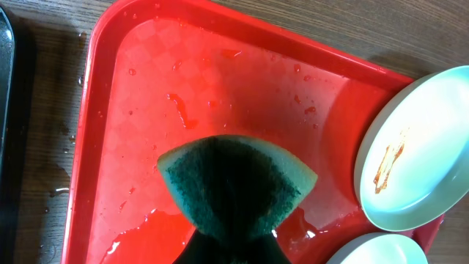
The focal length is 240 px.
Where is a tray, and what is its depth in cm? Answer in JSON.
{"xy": [199, 73], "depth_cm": 17.4}
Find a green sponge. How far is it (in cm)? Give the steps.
Pixel: (239, 182)
Endpoints: (195, 141), (278, 224)
Apparent size = sqrt((278 - 195)**2 + (224 - 141)**2) = 117 px
True size ~ 3.3 cm
Distance = focal length * true size / apparent size = 240 * 3.3 / 117 = 6.8 cm
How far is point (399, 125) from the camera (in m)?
0.23
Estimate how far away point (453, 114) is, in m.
0.25
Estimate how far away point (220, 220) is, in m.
0.06
